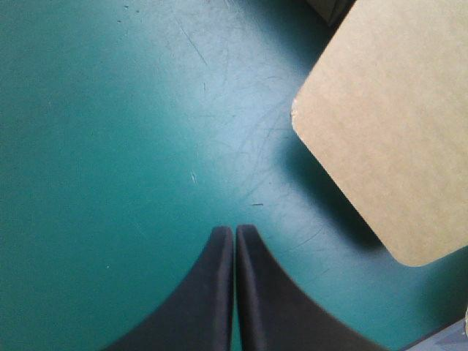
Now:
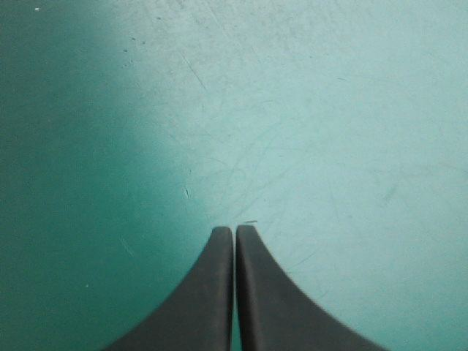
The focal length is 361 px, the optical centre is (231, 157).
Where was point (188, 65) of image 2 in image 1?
[187, 37]
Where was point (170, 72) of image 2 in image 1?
[169, 46]
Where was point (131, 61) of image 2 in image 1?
[126, 34]
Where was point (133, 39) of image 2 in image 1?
[126, 7]
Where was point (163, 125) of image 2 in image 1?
[165, 106]
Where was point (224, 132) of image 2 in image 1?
[227, 113]
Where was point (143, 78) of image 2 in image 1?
[141, 53]
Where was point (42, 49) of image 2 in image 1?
[29, 21]
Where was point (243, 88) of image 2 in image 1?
[246, 62]
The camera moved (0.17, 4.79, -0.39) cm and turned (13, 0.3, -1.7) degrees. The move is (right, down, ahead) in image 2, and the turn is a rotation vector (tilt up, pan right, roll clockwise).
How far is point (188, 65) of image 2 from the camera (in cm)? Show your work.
Same point in image 1: (187, 37)
Lens distortion: small
Without the rotation = (187, 37) rotated by (-13, -0.3, 1.7) degrees = (189, 122)
Disparity in y = 122 − 65 = 57 px
Pixels from centre = 122 − 157 = -35 px
Depth = (focal length × move down − pixels from centre × move ahead) / disparity = (361 × 4.79 − (-35) × (-0.39)) / 57 = (1729.19 − 13.65) / 57 = 1715.54 / 57 = 30.1 cm
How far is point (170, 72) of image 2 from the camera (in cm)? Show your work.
Same point in image 1: (169, 46)
Lens distortion: small
Without the rotation = (169, 46) rotated by (-13, -0.3, 1.7) degrees = (172, 129)
Disparity in y = 129 − 72 = 57 px
Pixels from centre = 129 − 157 = -28 px
Depth = (focal length × move down − pixels from centre × move ahead) / disparity = (361 × 4.79 − (-28) × (-0.39)) / 57 = (1729.19 − 10.92) / 57 = 1718.27 / 57 = 30.1 cm
